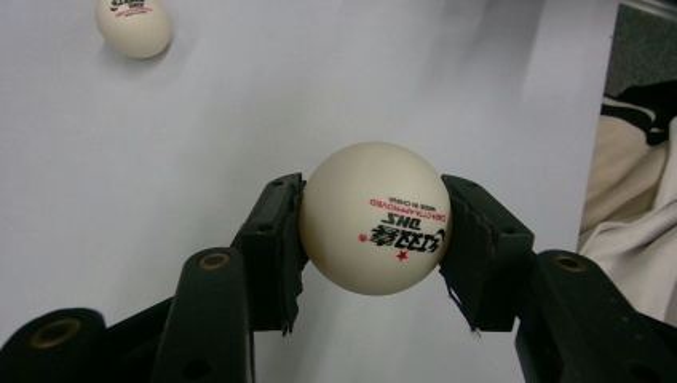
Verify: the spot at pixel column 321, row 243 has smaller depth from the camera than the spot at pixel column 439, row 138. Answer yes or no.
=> yes
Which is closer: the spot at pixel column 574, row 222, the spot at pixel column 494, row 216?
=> spot at pixel column 494, row 216
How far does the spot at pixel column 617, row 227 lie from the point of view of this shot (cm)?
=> 24.2
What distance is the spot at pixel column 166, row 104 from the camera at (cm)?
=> 22.0
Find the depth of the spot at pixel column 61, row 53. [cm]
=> 22.6
